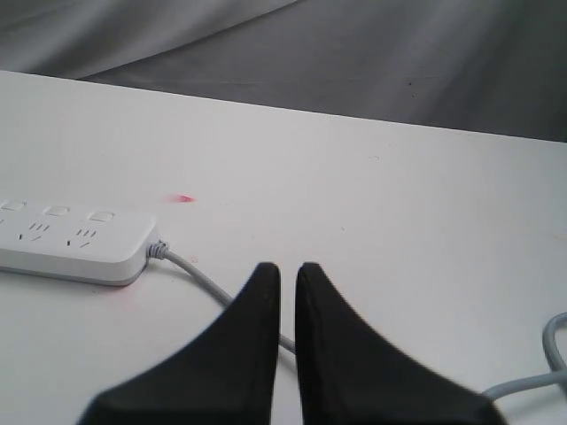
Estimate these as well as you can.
Estimate the distance from the camera to point [302, 316]. Answer in millimetres. Roughly is fine. Leave out the unit. Answer: 99
Checking: how far is point [434, 336] from my camera right now in millimetres? Roughly is fine. Leave out the unit. Answer: 342
Tell me the distance between point [541, 142] and point [566, 65]. Answer in millimetres. Roughly is fine. Leave out the unit. Answer: 585
What's the range from the camera to point [541, 142] in millimetres? Roughly is fine. Leave out the unit. Answer: 636
Point [566, 65] is less than 600 millimeters from camera, true? Answer: nope
distance camera point [546, 96]
Answer in millimetres. Roughly is fine. Leave out the unit. Answer: 1112
Range to point [236, 125] in millimetres? Roughly is fine. Leave out the unit. Answer: 639
